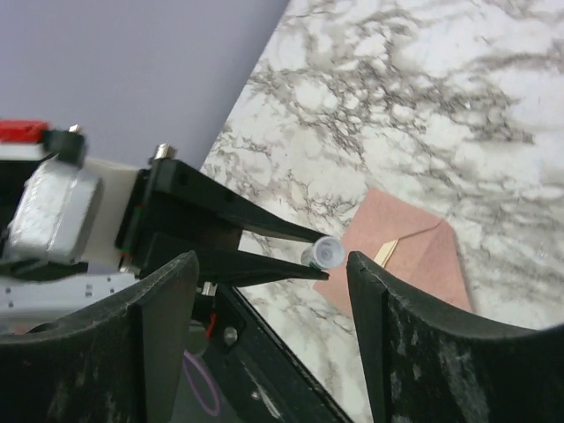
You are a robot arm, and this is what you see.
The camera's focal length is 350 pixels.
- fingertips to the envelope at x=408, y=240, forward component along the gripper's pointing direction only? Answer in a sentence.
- Counting only the direction the gripper points, the envelope at x=408, y=240 is ahead of the jaw tips by 167 millimeters.
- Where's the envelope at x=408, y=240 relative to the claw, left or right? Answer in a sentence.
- Measured against the claw, the envelope at x=408, y=240 lies right.
